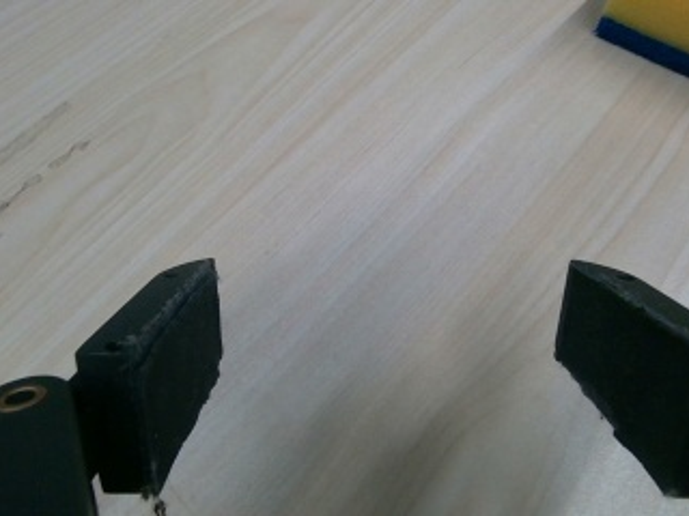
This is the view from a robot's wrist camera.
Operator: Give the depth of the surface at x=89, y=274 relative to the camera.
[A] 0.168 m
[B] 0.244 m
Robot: A
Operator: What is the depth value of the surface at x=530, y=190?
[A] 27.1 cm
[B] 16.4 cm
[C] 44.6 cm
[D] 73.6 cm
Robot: B
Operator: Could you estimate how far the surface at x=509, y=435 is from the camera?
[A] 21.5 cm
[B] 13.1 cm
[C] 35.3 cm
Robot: B
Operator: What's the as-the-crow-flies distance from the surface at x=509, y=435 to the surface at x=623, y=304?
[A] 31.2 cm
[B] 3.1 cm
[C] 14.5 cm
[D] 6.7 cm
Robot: D
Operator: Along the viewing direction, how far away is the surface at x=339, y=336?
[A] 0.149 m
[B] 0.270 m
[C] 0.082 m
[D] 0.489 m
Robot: A
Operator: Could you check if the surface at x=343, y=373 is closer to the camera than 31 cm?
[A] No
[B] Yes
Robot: B
